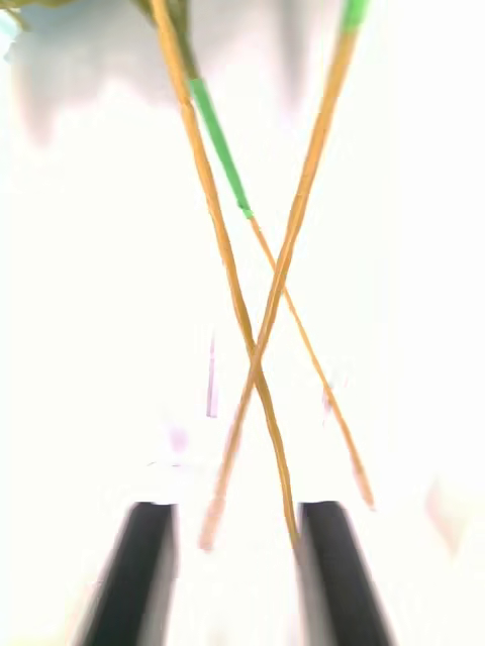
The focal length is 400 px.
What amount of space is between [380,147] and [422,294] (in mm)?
57

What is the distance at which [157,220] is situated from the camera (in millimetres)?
158

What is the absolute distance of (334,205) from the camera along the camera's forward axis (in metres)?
0.146

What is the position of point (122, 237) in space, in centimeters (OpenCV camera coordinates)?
(-4.8, -3.5, 16.3)

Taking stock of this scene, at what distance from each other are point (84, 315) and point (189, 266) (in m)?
0.055

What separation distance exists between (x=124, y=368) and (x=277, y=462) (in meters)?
0.086

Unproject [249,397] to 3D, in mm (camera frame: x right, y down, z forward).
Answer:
(4, 33, 179)

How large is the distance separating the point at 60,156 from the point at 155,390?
107 millimetres

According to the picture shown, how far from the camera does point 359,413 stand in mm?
178

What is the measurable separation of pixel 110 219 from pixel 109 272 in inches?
0.87

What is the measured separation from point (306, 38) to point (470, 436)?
177 millimetres

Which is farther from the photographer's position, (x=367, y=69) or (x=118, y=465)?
(x=118, y=465)

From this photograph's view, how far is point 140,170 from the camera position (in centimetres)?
15.2

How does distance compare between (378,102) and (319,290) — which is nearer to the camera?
(378,102)

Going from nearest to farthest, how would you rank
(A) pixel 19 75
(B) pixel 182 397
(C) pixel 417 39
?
(C) pixel 417 39 → (A) pixel 19 75 → (B) pixel 182 397

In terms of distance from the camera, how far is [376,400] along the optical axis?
0.175 metres

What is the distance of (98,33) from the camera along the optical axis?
5.39 inches

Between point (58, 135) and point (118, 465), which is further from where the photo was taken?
point (118, 465)

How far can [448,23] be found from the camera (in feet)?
0.396

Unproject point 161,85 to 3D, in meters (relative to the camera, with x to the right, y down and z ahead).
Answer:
(-0.028, -0.085, 0.139)

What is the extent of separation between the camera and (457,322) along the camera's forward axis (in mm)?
158

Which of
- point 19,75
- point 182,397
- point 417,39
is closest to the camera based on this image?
point 417,39

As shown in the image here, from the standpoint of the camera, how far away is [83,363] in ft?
0.614
